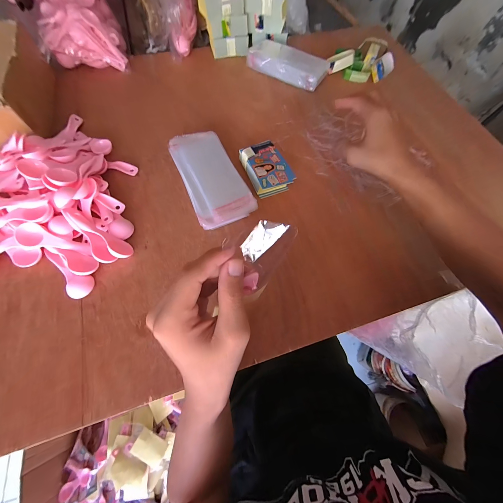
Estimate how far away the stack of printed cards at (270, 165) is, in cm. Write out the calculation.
Edge pixels: (255, 144), (280, 192)
Actual span: about 9.8 cm
Span in the image = sqrt((280 - 255)^2 + (192 - 144)^2) = 54 px
Focal length: about 210 px
Distance = focal length * actual span / span in the image = 210 * 9.8 / 54 = 38.1 cm
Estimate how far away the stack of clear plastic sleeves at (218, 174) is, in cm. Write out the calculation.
Edge pixels: (191, 133), (230, 223)
Actual span: about 17.9 cm
Span in the image = sqrt((230 - 191)^2 + (223 - 133)^2) = 98 px
Distance = focal length * actual span / span in the image = 210 * 17.9 / 98 = 38.4 cm
